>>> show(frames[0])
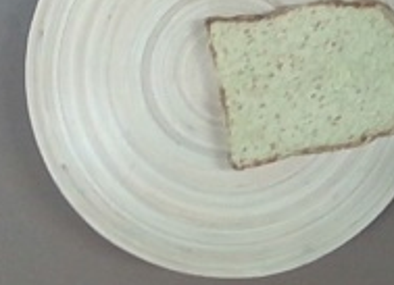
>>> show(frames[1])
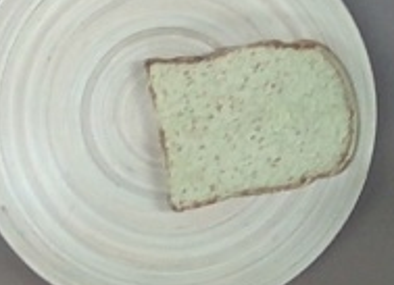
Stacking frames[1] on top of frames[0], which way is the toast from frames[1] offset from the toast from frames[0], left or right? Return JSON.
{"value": "left"}

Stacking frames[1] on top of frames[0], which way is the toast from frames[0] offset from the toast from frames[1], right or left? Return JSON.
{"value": "right"}

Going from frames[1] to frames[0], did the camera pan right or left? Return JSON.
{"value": "left"}

